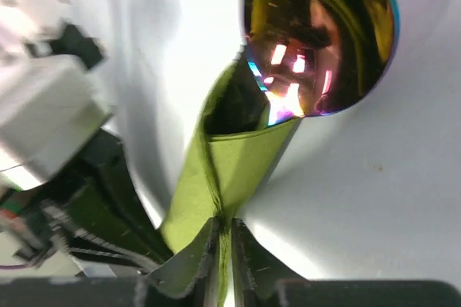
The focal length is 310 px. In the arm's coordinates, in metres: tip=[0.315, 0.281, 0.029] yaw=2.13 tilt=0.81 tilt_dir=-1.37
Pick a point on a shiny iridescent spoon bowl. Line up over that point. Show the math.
Shiny iridescent spoon bowl: pixel (320, 50)
Where the gripper would land: (225, 222)
Gap right in the image ≈ 0.038 m
Gap up in the image ≈ 0.084 m
Image right, in the arm's axes = (cos(yaw), sin(yaw)) = (cos(2.13), sin(2.13)) = (-0.531, 0.848)
Image up, in the arm's axes = (-sin(yaw), cos(yaw)) = (-0.848, -0.531)
Move = gap right * image right + gap up * image up = 0.038 * (-0.531, 0.848) + 0.084 * (-0.848, -0.531) = (-0.091, -0.012) m
Goal = tip + move = (0.315, 0.281) + (-0.091, -0.012) = (0.224, 0.269) m
Length of the move = sqrt((-0.091)^2 + (-0.012)^2) = 0.092 m
Lined up already (within 0.02 m)? 0.092 >= 0.02, so no
